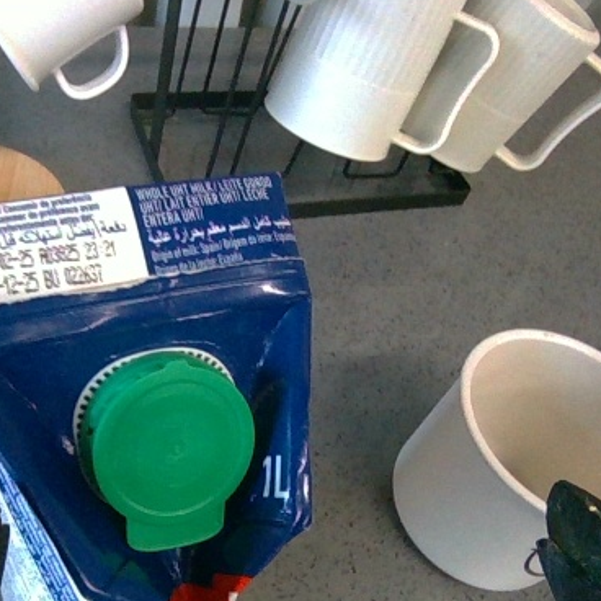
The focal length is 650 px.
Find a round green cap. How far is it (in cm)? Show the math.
Position in the image: (165, 438)
Edge pixels: (125, 365), (220, 528)
Apparent size = √((220 − 125)² + (528 − 365)²) = 189 px
True size ≈ 3.5 cm
Distance = focal length × true size ÷ apparent size = 650 × 3.5 ÷ 189 = 12.0 cm
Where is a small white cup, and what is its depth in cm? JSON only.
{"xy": [539, 410], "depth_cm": 31.7}
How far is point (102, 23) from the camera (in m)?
0.301
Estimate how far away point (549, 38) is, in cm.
34.6
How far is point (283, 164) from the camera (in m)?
0.470
